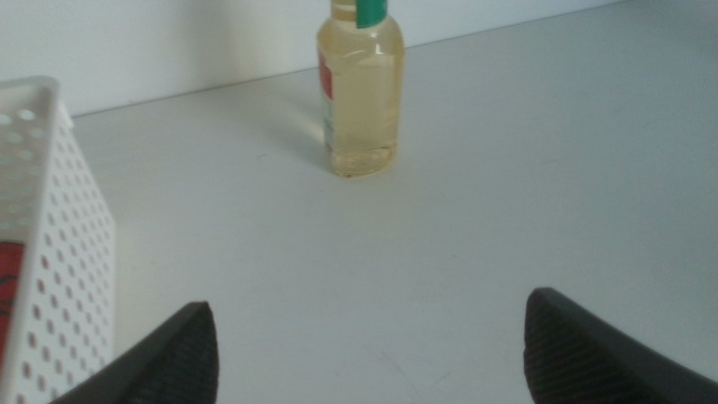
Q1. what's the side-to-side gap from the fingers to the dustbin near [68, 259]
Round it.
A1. left: 18 centimeters

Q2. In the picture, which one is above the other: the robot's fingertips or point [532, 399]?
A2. the robot's fingertips

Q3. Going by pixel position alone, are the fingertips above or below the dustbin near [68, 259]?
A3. below

